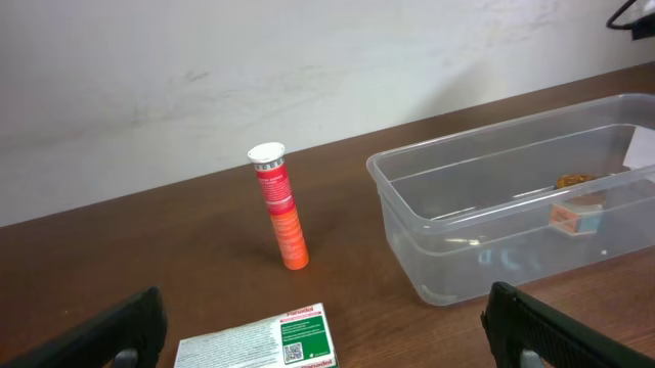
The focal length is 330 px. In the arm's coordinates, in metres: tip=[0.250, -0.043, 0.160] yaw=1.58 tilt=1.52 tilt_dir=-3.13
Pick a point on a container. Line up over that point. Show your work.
Container: at (469, 193)
Spot straight below the gripper: below the image
Error right in the image ≈ 0.143 m
Error up in the image ≈ 0.265 m
Image right, in the arm's axes = (cos(yaw), sin(yaw)) = (cos(1.58), sin(1.58)) = (-0.009, 1.000)
Image up, in the arm's axes = (-sin(yaw), cos(yaw)) = (-1.000, -0.009)
Move = error right × image right + error up × image up = 0.143 × (-0.009, 1.000) + 0.265 × (-1.000, -0.009) = (-0.266, 0.141) m
Goal = tip + move = (0.250, -0.043) + (-0.266, 0.141) = (-0.016, 0.098) m
Length of the move = √((-0.266)² + 0.141²) = 0.301 m
Lined up before the move (within 0.02 m)? 0.301 ≥ 0.02, so no
